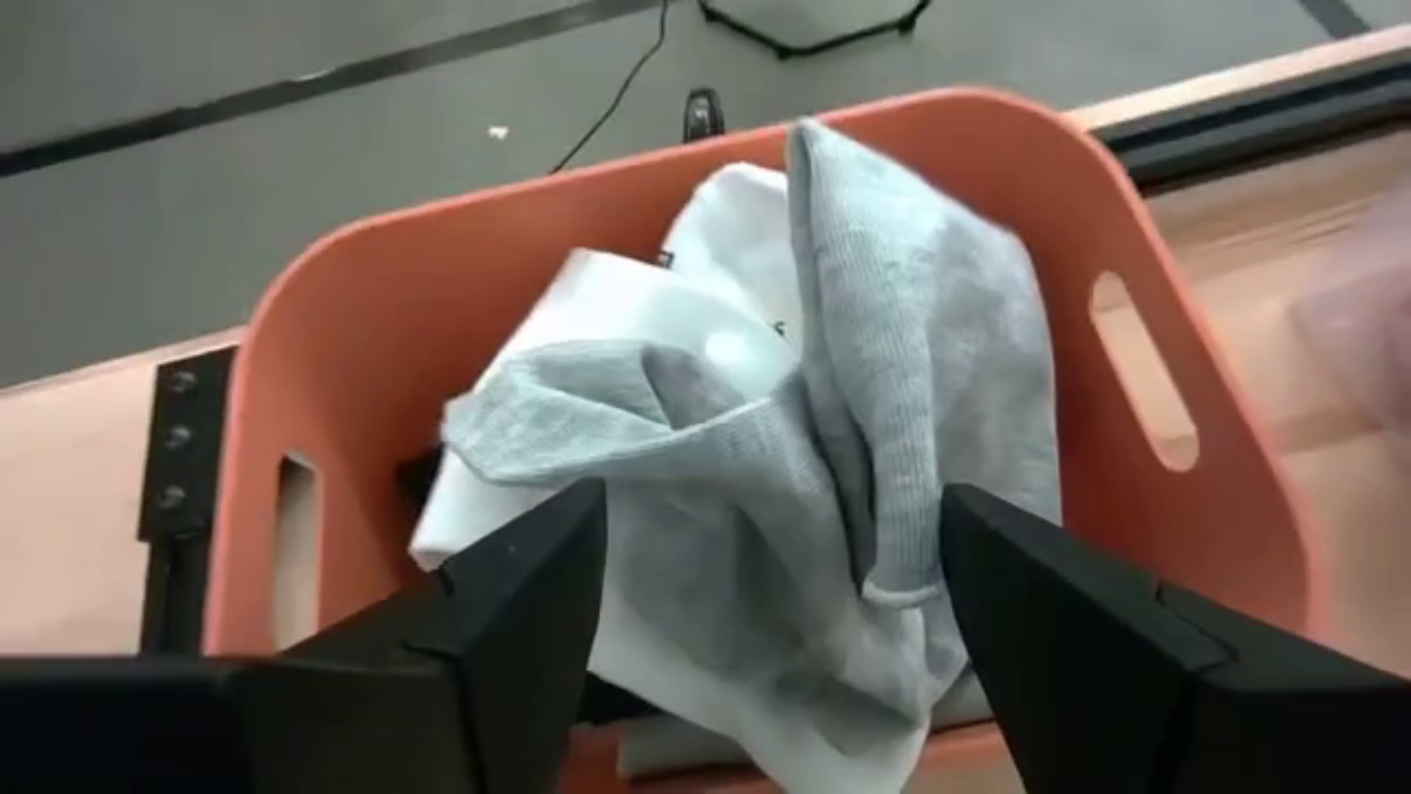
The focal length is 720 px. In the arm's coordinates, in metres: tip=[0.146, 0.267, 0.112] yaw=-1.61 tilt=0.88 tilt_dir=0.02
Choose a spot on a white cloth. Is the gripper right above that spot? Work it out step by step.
White cloth: pixel (596, 331)
Where the gripper would land: (777, 578)
Gap right in the image ≈ -0.037 m
Gap up in the image ≈ 0.053 m
Image right, in the arm's axes = (cos(yaw), sin(yaw)) = (cos(-1.61), sin(-1.61)) = (-0.039, -0.999)
Image up, in the arm's axes = (-sin(yaw), cos(yaw)) = (0.999, -0.039)
Move = gap right × image right + gap up × image up = -0.037 × (-0.039, -0.999) + 0.053 × (0.999, -0.039) = (0.054, 0.035) m
New position = tip + move = (0.146, 0.267) + (0.054, 0.035) = (0.200, 0.302) m
Length of the move = √(0.054² + 0.035²) = 0.064 m
Lined up (within 0.02 m)? 0.064 ≥ 0.02, so no
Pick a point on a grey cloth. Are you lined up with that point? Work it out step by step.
Grey cloth: pixel (885, 378)
Where the gripper would land: (777, 578)
Gap right in the image ≈ 0.017 m
Gap up in the image ≈ 0.021 m
Image right, in the arm's axes = (cos(yaw), sin(yaw)) = (cos(-1.61), sin(-1.61)) = (-0.039, -0.999)
Image up, in the arm's axes = (-sin(yaw), cos(yaw)) = (0.999, -0.039)
Move = gap right × image right + gap up × image up = 0.017 × (-0.039, -0.999) + 0.021 × (0.999, -0.039) = (0.020, -0.018) m
New position = tip + move = (0.146, 0.267) + (0.020, -0.018) = (0.166, 0.249) m
Length of the move = √(0.020² + (-0.018)²) = 0.027 m
Lined up (within 0.02 m)? 0.027 ≥ 0.02, so no
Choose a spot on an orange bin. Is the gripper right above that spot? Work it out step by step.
Orange bin: pixel (331, 331)
Where the gripper would land: (777, 578)
Gap right in the image ≈ -0.106 m
Gap up in the image ≈ 0.064 m
Image right, in the arm's axes = (cos(yaw), sin(yaw)) = (cos(-1.61), sin(-1.61)) = (-0.039, -0.999)
Image up, in the arm's axes = (-sin(yaw), cos(yaw)) = (0.999, -0.039)
Move = gap right × image right + gap up × image up = -0.106 × (-0.039, -0.999) + 0.064 × (0.999, -0.039) = (0.068, 0.103) m
New position = tip + move = (0.146, 0.267) + (0.068, 0.103) = (0.214, 0.370) m
Length of the move = √(0.068² + 0.103²) = 0.123 m
Lined up (within 0.02 m)? 0.123 ≥ 0.02, so no
